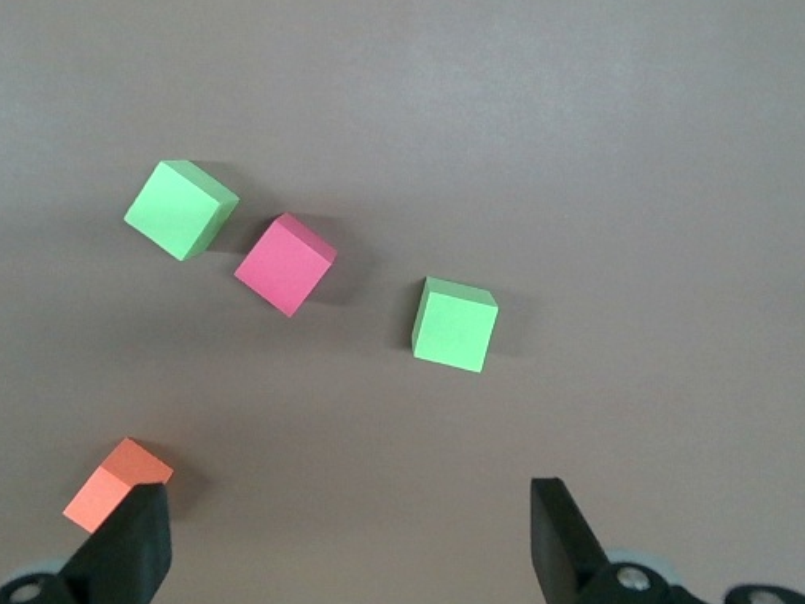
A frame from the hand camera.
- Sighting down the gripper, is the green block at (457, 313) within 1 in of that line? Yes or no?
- no
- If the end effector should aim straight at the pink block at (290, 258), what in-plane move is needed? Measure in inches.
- left 2.7 in, then up 1.0 in
